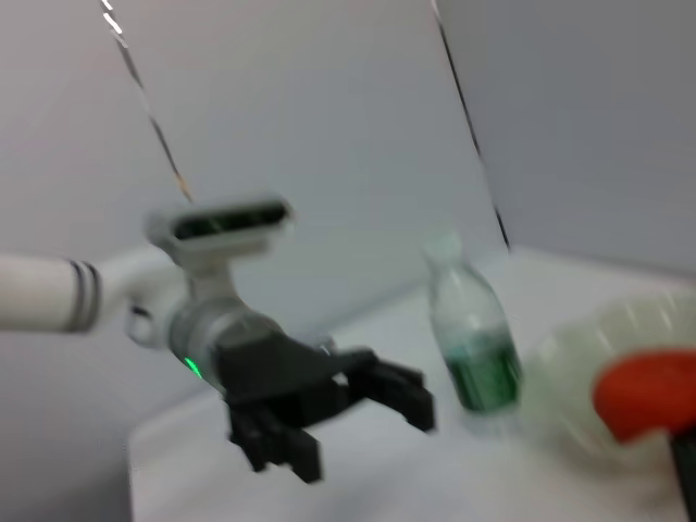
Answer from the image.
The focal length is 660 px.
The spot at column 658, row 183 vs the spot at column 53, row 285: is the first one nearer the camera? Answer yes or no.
No
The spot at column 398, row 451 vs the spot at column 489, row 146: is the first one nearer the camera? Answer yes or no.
Yes
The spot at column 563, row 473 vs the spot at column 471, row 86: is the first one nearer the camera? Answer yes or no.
Yes
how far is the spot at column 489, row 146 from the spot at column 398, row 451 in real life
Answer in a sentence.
In the real scene, the spot at column 398, row 451 and the spot at column 489, row 146 are separated by 49.5 centimetres, point to point.
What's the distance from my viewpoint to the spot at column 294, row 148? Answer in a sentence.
The depth of the spot at column 294, row 148 is 86.9 centimetres.
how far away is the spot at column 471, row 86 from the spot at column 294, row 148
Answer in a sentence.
The 3D distance between the spot at column 294, row 148 and the spot at column 471, row 86 comes to 25.4 centimetres.
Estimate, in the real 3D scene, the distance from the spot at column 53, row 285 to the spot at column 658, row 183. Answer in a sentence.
The spot at column 53, row 285 and the spot at column 658, row 183 sit about 56.7 centimetres from each other.
